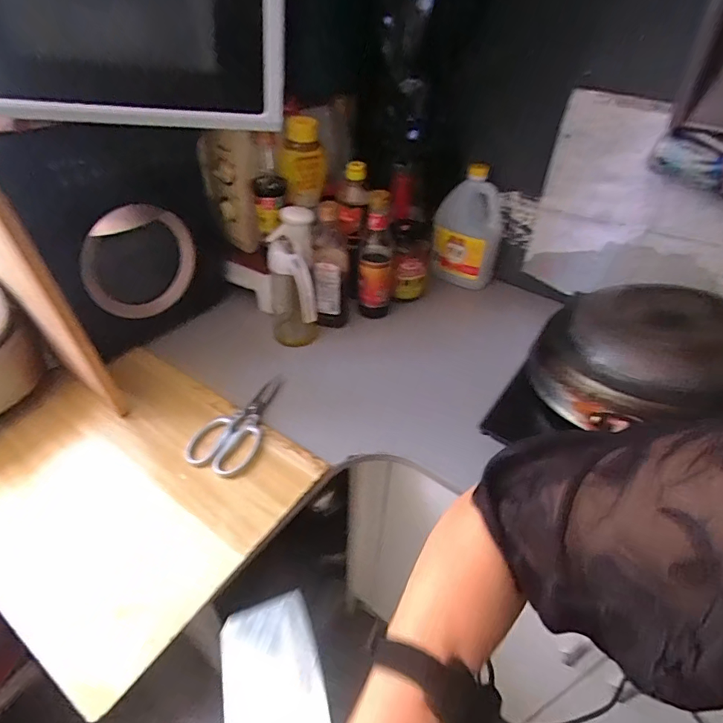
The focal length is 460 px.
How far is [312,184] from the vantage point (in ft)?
2.921

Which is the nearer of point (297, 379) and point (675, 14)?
point (675, 14)

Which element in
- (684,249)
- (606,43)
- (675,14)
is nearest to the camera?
(675,14)

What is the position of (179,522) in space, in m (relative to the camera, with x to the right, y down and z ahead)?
(-0.244, 0.216, 0.612)

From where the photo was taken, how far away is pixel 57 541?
0.586 metres

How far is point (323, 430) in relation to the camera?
2.804ft

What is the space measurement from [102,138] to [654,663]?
828mm

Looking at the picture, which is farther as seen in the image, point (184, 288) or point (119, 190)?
point (184, 288)

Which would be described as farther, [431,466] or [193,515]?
[431,466]

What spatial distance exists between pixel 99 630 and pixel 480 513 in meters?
0.458

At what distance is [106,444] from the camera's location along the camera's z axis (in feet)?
2.255

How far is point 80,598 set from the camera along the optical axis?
1.744 ft

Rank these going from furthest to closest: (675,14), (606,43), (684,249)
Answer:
(684,249) → (606,43) → (675,14)

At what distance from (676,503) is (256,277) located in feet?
2.676

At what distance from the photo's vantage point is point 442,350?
2.949ft

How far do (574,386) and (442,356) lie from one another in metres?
0.331

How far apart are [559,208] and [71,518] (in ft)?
3.191

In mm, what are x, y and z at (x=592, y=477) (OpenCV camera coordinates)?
(135, 68, 267)

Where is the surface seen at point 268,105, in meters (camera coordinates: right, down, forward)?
(-0.132, -0.363, 0.646)

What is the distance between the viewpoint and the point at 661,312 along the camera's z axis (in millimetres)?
581

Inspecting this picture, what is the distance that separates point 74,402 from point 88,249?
0.812 feet

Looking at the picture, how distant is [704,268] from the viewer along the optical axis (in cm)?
78.6

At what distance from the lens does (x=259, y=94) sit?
63.5cm
